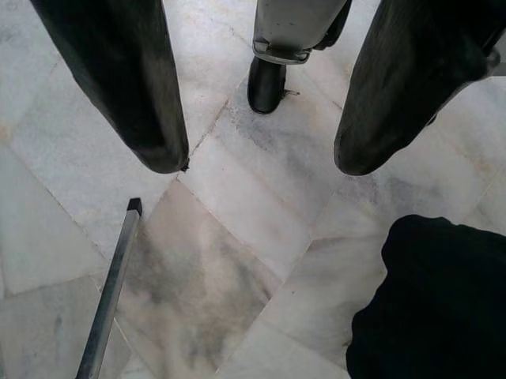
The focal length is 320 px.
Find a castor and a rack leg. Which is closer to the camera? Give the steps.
Castor: pixel (264, 84), depth ≈ 57.3 cm
Rack leg: pixel (107, 308), depth ≈ 43.9 cm
Comparison: 43.9 < 57.3
Closer: rack leg
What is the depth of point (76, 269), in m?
0.644
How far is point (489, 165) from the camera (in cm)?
64.0
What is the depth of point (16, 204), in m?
0.639
